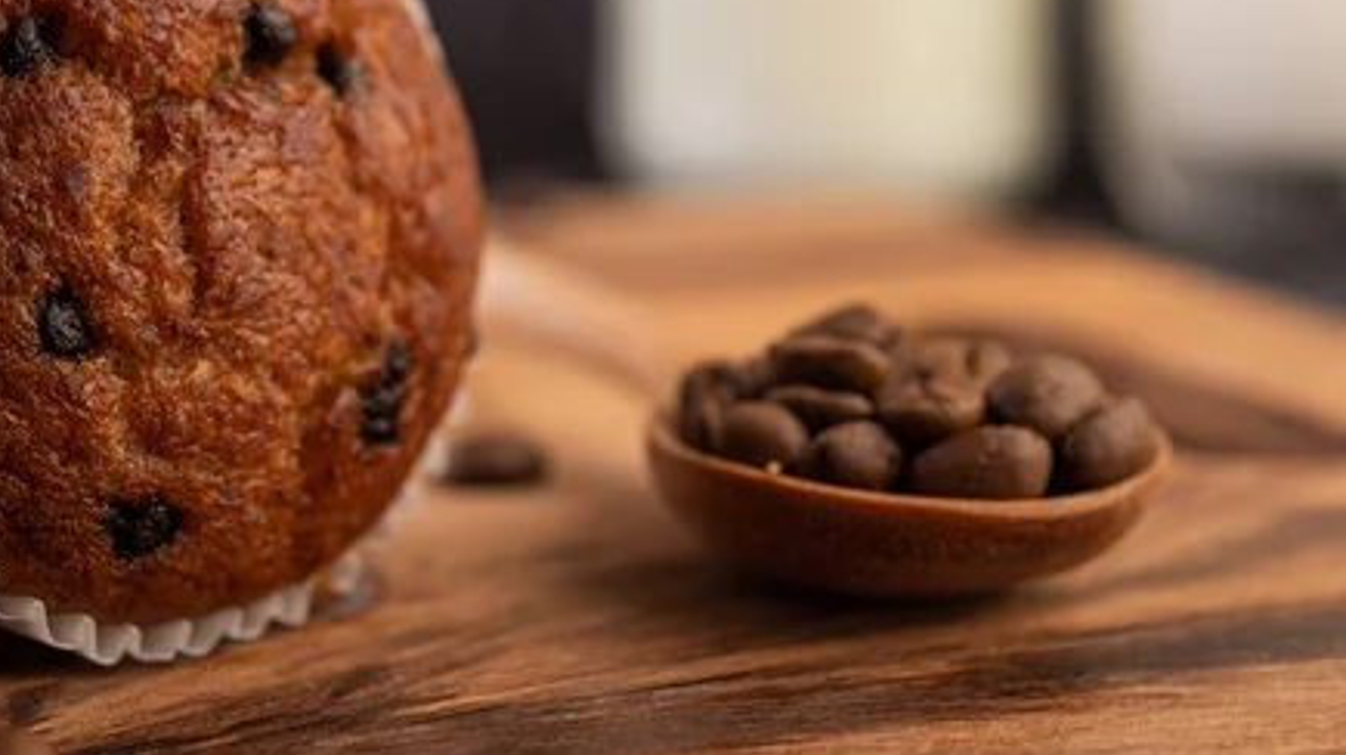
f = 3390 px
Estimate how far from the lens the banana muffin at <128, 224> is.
Roughly 0.274 meters.
